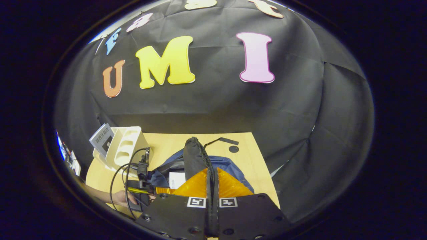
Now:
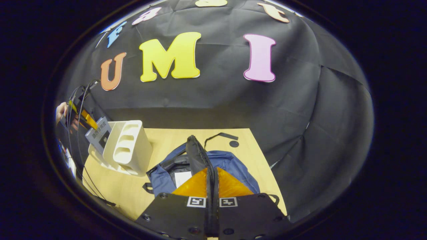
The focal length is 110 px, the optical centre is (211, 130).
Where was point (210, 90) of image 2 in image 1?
[206, 95]
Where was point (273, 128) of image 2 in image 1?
[276, 131]
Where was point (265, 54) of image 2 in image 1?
[260, 53]
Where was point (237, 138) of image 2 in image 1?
[237, 142]
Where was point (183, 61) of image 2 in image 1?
[177, 67]
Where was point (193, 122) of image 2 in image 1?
[193, 127]
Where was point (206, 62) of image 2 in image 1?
[200, 65]
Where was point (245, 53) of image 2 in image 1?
[240, 53]
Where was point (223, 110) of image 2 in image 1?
[222, 115]
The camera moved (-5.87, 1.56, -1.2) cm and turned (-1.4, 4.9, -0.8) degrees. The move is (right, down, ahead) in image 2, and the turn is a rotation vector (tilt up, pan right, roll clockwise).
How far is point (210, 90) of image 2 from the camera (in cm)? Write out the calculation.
In image 1: (206, 95)
Lens distortion: too large to triangulate
Depth ≈ 53.4 cm
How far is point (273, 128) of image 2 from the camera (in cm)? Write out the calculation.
In image 1: (276, 131)
Lens distortion: too large to triangulate
Depth ≈ 66.9 cm
